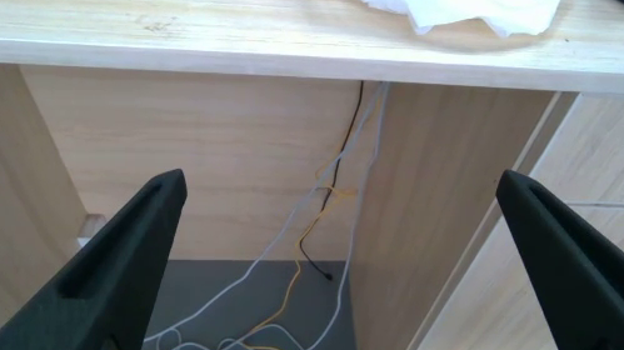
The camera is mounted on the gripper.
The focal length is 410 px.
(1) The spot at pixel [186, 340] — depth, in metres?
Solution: 1.104 metres
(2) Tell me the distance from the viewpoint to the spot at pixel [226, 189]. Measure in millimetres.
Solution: 1079 millimetres
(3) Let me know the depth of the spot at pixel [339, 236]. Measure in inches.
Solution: 47.6 inches
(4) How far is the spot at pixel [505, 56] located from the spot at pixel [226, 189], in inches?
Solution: 33.5 inches
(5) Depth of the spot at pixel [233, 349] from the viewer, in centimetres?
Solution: 109.5 centimetres
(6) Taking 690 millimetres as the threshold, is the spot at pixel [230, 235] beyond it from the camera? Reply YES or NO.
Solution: YES
